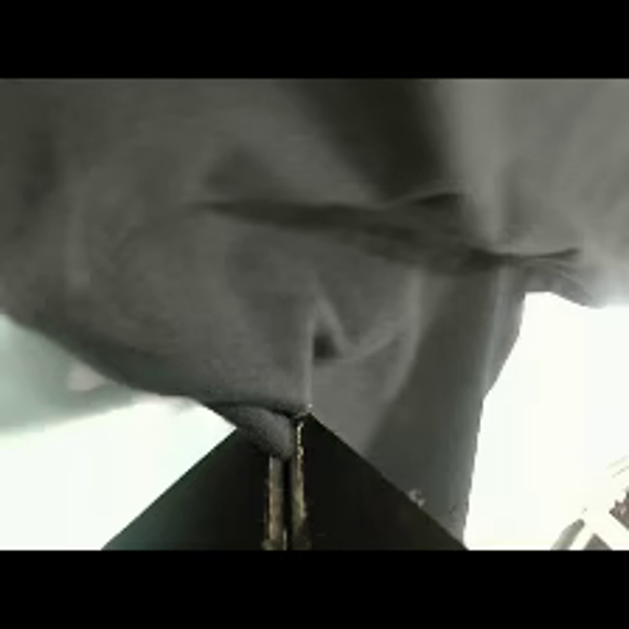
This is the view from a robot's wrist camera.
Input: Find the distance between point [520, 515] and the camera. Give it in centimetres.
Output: 44.4 cm.
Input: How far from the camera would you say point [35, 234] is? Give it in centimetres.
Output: 12.5 cm.
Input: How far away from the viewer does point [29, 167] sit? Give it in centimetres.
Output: 11.7 cm.
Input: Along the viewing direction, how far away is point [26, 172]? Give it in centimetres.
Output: 11.8 cm.
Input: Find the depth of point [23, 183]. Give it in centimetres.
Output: 11.9 cm.
